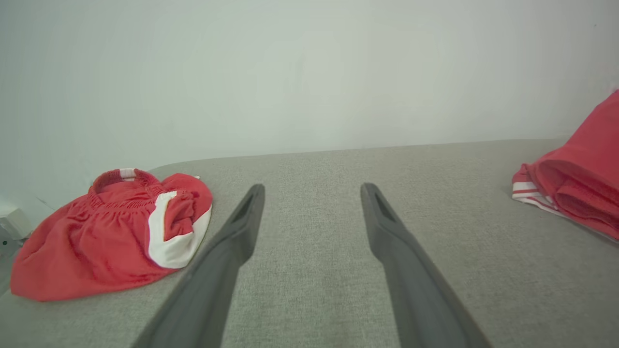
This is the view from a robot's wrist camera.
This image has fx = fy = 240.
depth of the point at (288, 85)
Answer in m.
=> Estimated at 0.510 metres.
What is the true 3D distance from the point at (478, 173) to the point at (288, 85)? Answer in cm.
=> Looks like 39.5 centimetres.
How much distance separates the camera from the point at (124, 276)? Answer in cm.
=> The camera is 20.6 centimetres from the point at (124, 276).
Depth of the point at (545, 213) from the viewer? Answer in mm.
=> About 239 millimetres from the camera.
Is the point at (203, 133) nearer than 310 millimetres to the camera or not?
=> No.
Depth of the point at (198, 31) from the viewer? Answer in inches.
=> The camera is 18.0 inches from the point at (198, 31).
